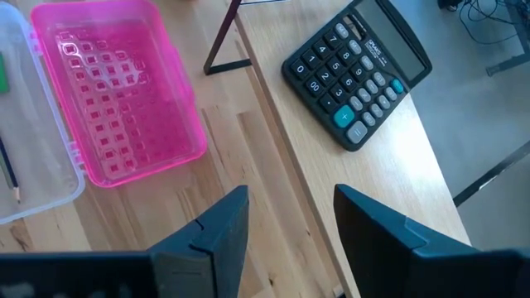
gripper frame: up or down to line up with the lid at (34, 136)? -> down
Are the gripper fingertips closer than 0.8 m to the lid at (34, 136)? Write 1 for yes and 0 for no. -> 1
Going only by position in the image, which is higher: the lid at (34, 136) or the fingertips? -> the lid at (34, 136)
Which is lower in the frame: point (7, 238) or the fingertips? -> point (7, 238)
